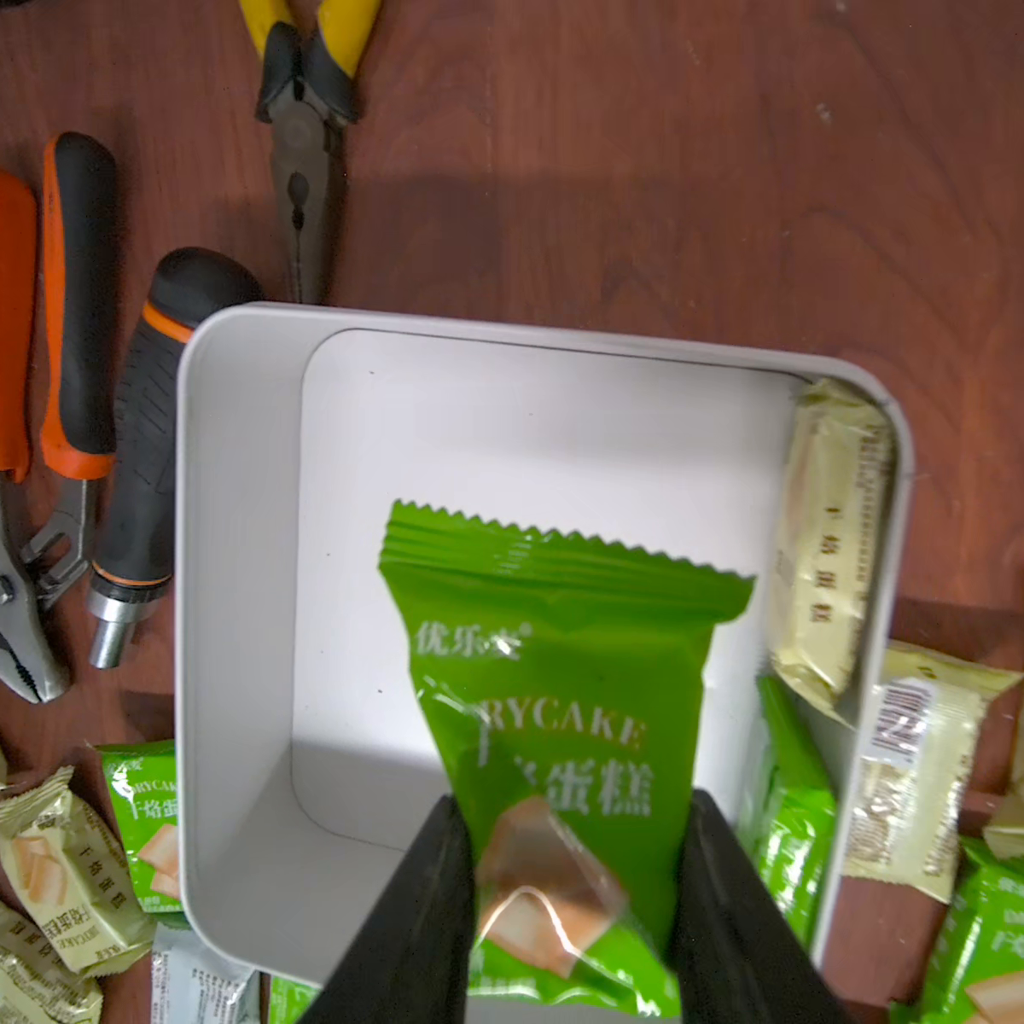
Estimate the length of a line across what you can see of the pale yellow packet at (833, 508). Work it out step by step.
Real size ~ 7.2 cm
Edges: (806, 697), (851, 392)
Size in pixels = sqrt((851 - 806)**2 + (697 - 392)**2) = 308 px
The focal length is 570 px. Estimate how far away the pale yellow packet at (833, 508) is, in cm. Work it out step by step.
Depth = focal length * real size / size in pixels = 570 * 7.2 / 308 = 13.3 cm
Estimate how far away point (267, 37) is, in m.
0.188
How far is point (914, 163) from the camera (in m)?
0.173
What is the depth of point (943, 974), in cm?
19.3
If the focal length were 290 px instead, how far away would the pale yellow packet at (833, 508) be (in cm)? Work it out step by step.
Depth = focal length * real size / size in pixels = 290 * 7.2 / 308 = 6.8 cm
